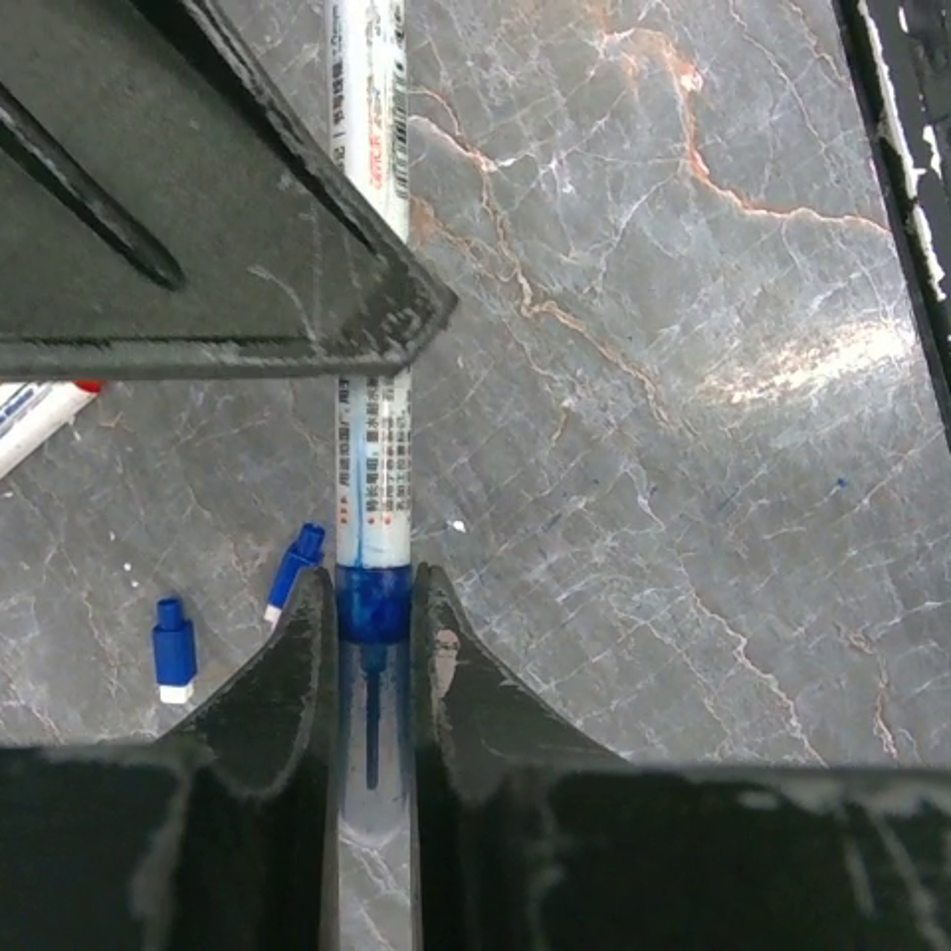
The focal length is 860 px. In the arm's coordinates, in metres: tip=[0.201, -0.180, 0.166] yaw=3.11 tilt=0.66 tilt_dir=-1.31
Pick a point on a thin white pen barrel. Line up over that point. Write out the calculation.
Thin white pen barrel: at (375, 474)
Spot straight below the gripper: (484, 420)
Error right in the picture ≈ 0.004 m
Error up in the picture ≈ 0.025 m (measured in the arm's xy plane; from this camera angle, the point appears below the landing spot)
Picture right, in the arm's axes = (cos(yaw), sin(yaw)) = (cos(3.11), sin(3.11)) = (-1.000, 0.032)
Picture up, in the arm's axes = (-sin(yaw), cos(yaw)) = (-0.032, -1.000)
Move = error right * picture right + error up * picture up = 0.004 * (-1.000, 0.032) + 0.025 * (-0.032, -1.000) = (-0.005, -0.025) m
New position = tip + move = (0.201, -0.180) + (-0.005, -0.025) = (0.196, -0.205) m
Distance to move = sqrt((-0.005)^2 + (-0.025)^2) = 0.025 m
Lined up to begin with (within 0.02 m)? 0.025 >= 0.02, so no
